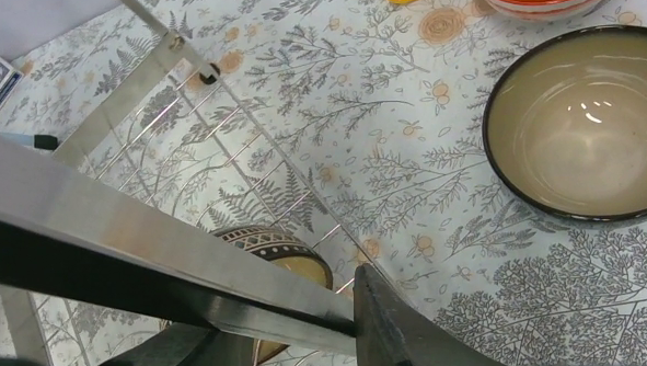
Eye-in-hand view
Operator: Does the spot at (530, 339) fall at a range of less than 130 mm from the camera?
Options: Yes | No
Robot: No
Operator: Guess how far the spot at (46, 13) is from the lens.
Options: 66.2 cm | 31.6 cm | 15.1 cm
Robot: 66.2 cm
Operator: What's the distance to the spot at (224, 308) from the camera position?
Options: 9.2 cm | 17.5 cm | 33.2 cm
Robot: 9.2 cm
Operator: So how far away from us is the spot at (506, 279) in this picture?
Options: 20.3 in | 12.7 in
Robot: 12.7 in
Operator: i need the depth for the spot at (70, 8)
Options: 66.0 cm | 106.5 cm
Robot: 66.0 cm
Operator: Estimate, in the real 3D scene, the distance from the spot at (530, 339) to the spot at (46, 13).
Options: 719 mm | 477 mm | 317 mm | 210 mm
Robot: 719 mm
